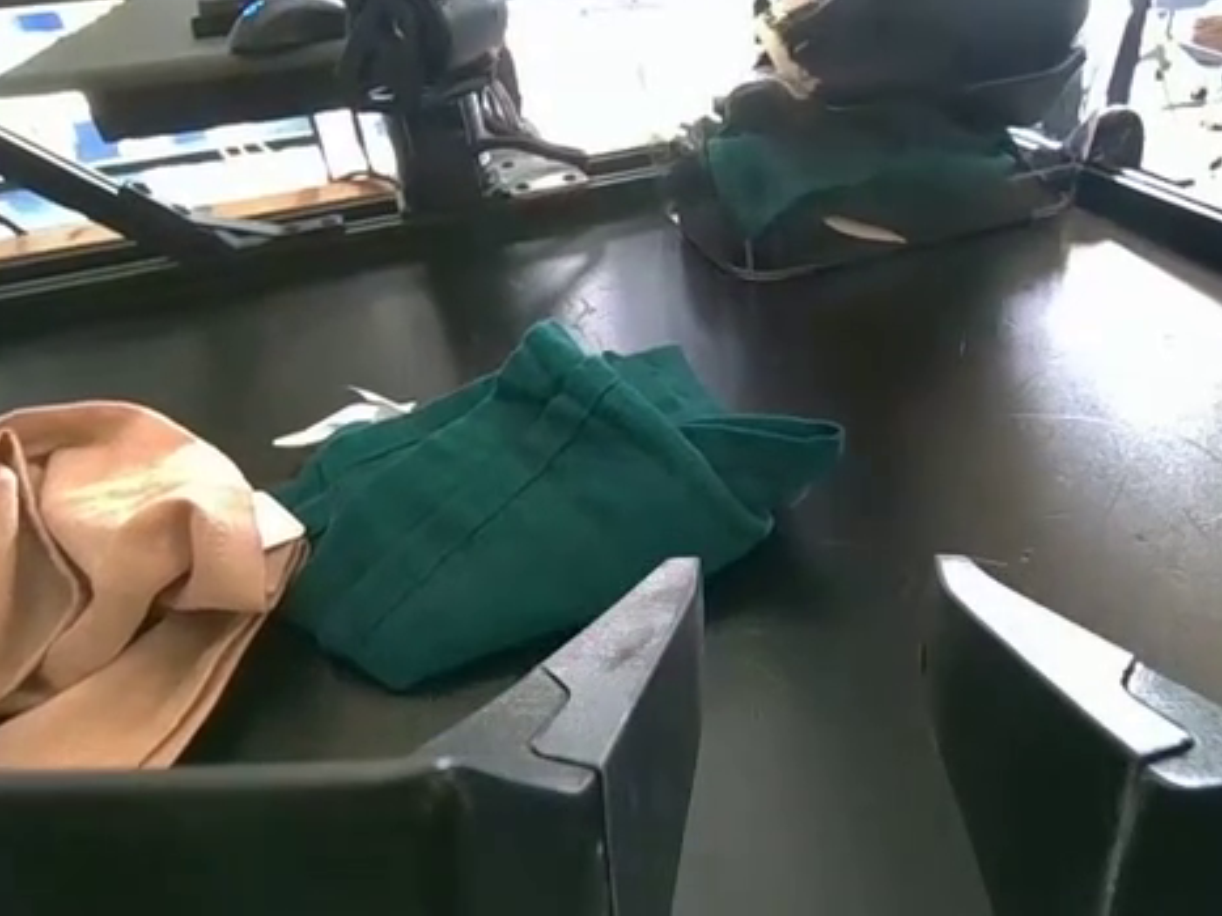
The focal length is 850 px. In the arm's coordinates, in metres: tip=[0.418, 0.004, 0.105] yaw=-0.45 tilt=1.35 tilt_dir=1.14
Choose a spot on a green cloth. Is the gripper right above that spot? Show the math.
Green cloth: at (870, 168)
Spot straight below the gripper: below the picture
Error right in the picture ≈ 0.050 m
Error up in the picture ≈ 0.363 m
Picture right, in the arm's axes = (cos(yaw), sin(yaw)) = (cos(-0.45), sin(-0.45)) = (0.900, -0.435)
Picture up, in the arm's axes = (-sin(yaw), cos(yaw)) = (0.435, 0.900)
Move = error right * picture right + error up * picture up = 0.050 * (0.900, -0.435) + 0.363 * (0.435, 0.900) = (0.203, 0.305) m
Target = tip + move = (0.418, 0.004) + (0.203, 0.305) = (0.621, 0.309) m
Distance to move = sqrt(0.203^2 + 0.305^2) = 0.366 m
Lined up (within 0.02 m)? 0.366 >= 0.02, so no
